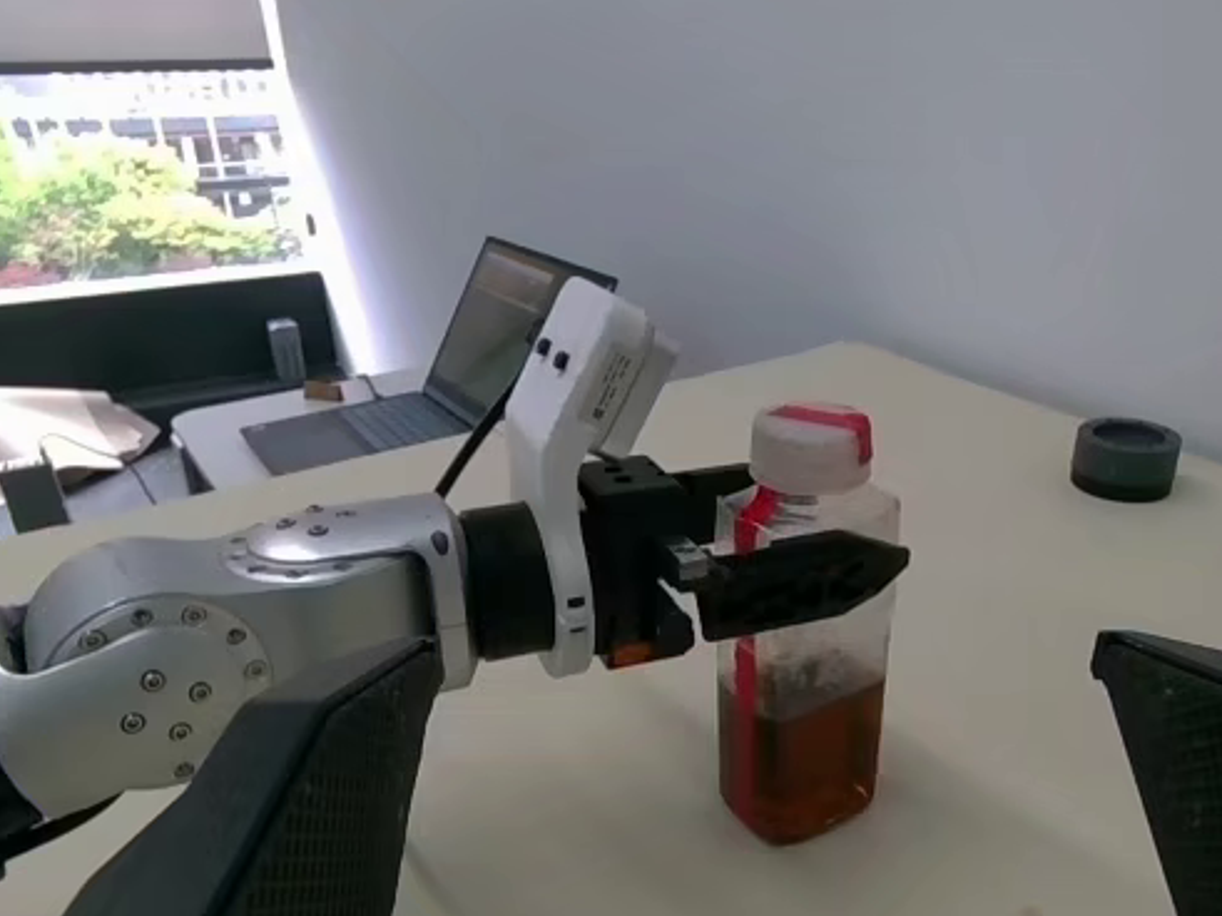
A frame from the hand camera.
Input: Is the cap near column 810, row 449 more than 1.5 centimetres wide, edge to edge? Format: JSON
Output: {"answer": true}
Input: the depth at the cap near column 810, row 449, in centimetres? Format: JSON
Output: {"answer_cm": 30}
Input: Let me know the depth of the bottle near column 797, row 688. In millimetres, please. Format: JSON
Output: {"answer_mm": 326}
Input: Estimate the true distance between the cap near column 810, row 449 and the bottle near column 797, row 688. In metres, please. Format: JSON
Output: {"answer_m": 0.08}
